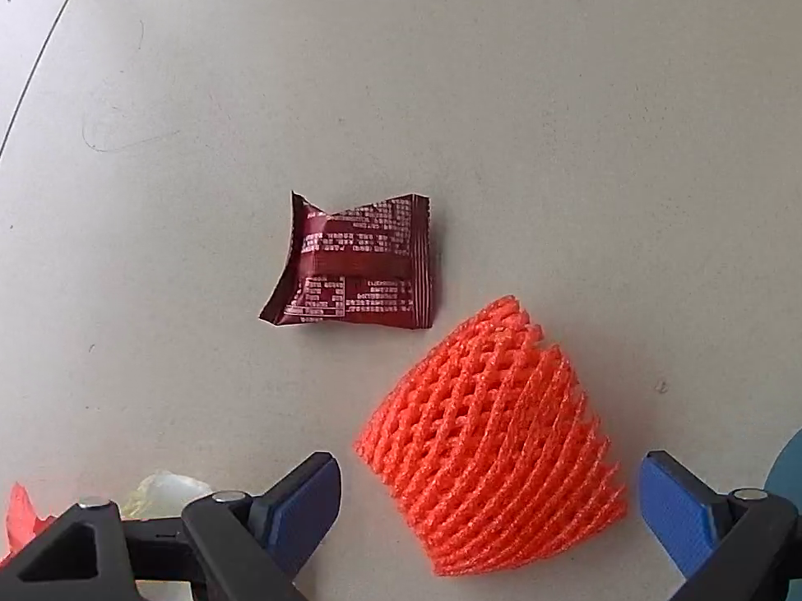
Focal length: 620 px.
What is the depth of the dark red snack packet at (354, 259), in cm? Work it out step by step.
Actual span ≈ 5.9 cm
Edge pixels: (287, 258), (428, 261)
Apparent span = √((428 - 287)² + (261 - 258)²) = 141 px
Depth = focal length × actual span / apparent span = 620 × 5.9 / 141 = 25.9 cm
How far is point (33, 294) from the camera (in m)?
0.24
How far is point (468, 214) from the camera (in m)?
0.27
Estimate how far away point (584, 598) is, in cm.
23.6
